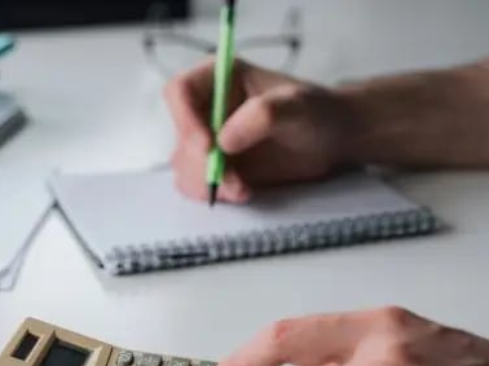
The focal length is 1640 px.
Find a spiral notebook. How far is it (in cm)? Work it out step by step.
Pixel: (225, 229)
Opposite edges: (66, 217), (435, 217)
Span in the image = 435 - 66 = 369 px
Actual span ≈ 19.9 cm
Depth = focal length · actual span / span in the image = 1640 · 19.9 / 369 = 88.4 cm
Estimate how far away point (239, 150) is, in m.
0.903
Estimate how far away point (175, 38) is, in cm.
120.0
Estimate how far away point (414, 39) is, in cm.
116.8
